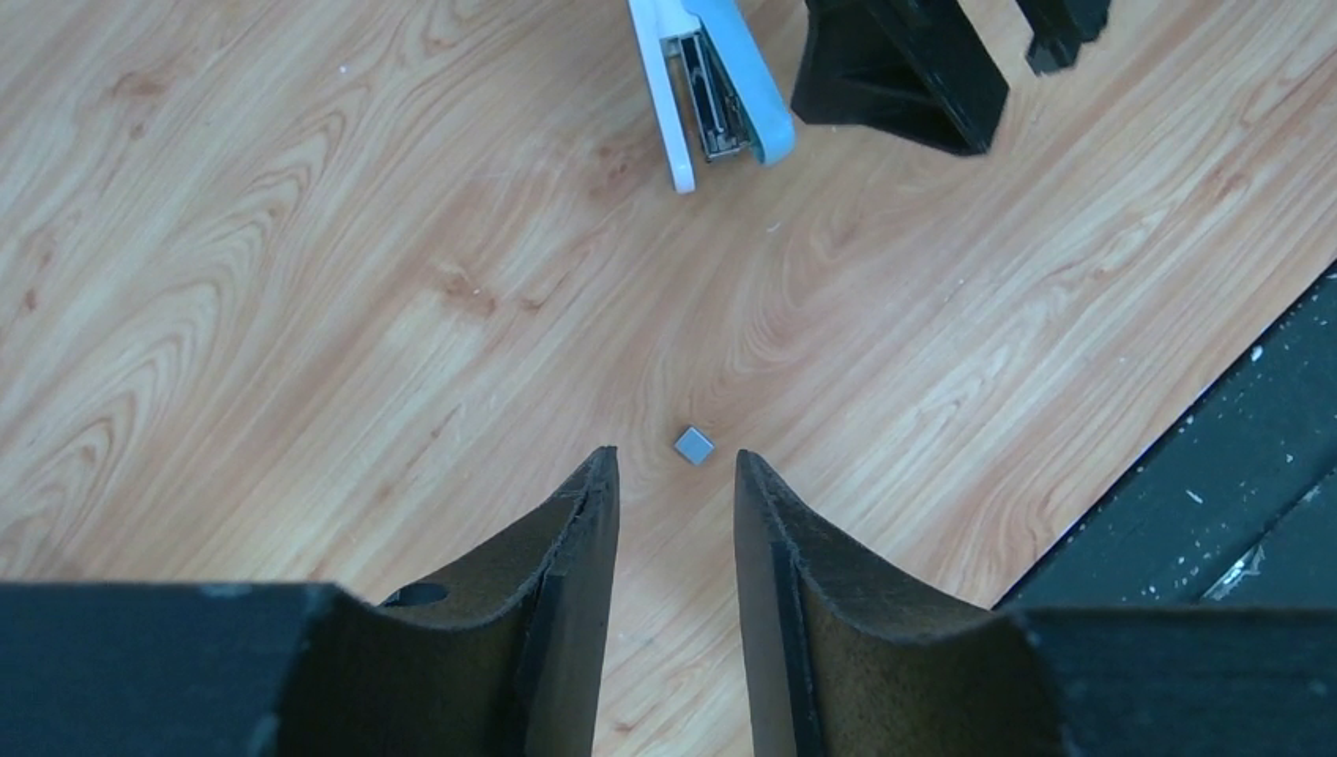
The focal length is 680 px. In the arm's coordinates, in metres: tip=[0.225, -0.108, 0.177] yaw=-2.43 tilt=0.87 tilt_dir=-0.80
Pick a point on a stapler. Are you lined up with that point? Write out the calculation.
Stapler: pixel (694, 32)
Going straight down, the gripper lands at: (696, 413)
Error right in the image: about -0.003 m
Error up in the image: about 0.161 m
Image right, in the arm's axes = (cos(yaw), sin(yaw)) = (cos(-2.43), sin(-2.43)) = (-0.757, -0.653)
Image up, in the arm's axes = (-sin(yaw), cos(yaw)) = (0.653, -0.757)
Move = error right * image right + error up * image up = -0.003 * (-0.757, -0.653) + 0.161 * (0.653, -0.757) = (0.107, -0.120) m
Target = tip + move = (0.225, -0.108) + (0.107, -0.120) = (0.332, -0.228) m
Length of the move = sqrt(0.107^2 + (-0.120)^2) = 0.161 m
Lined up (within 0.02 m)? 0.161 >= 0.02, so no
